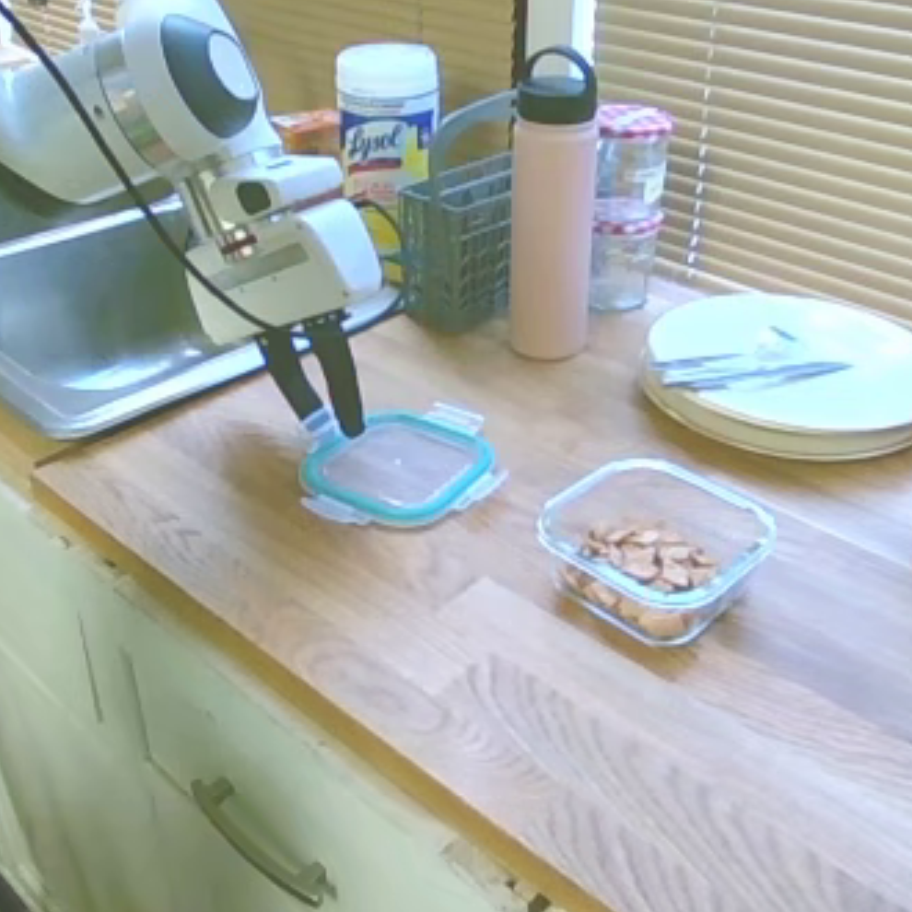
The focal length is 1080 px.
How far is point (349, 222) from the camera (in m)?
0.760
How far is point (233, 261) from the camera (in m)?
0.833
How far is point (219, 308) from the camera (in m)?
0.868
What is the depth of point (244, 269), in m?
0.827
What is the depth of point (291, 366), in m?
0.854
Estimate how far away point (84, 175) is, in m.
0.701
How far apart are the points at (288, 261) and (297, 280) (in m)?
0.016
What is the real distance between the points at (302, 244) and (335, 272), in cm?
4.0
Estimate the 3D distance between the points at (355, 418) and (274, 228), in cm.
16.0
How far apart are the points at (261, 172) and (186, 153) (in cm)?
7.4
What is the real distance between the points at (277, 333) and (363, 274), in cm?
12.3
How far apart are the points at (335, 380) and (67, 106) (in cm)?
26.5
